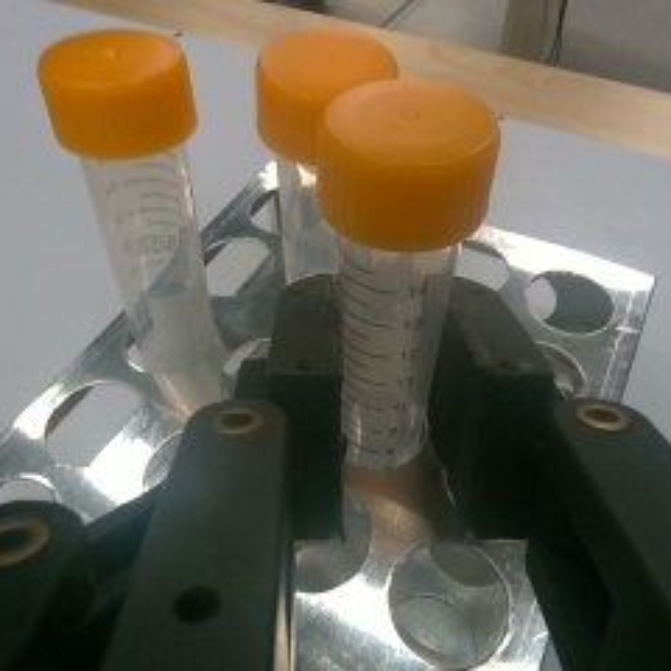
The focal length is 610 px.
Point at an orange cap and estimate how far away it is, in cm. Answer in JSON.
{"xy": [113, 74], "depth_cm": 8.3}
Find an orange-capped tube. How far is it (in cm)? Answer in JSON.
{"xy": [409, 132], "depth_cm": 5.9}
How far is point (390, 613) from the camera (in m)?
0.094
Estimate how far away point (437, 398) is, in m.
0.091
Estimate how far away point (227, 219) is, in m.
0.152
